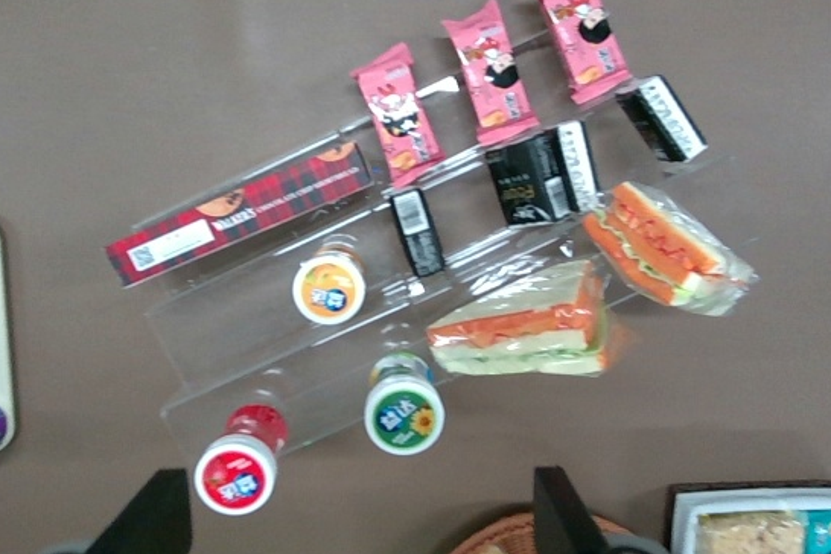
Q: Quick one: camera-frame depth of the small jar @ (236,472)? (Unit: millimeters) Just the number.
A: 412
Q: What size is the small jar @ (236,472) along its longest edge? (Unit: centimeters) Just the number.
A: 9.2
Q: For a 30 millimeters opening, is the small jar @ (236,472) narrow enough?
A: no
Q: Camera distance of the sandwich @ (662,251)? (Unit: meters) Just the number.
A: 0.399
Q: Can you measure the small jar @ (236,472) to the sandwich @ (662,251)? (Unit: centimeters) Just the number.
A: 33.3
